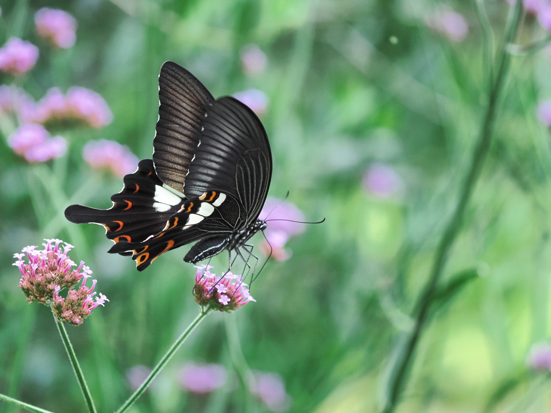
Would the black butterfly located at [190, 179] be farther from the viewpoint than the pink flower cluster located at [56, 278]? Yes
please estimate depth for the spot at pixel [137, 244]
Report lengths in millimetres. 307
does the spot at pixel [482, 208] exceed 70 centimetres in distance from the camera No
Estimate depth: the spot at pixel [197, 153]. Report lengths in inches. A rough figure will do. 13
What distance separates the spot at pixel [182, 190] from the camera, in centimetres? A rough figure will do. 33
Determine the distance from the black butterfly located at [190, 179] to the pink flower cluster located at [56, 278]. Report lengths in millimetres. 80
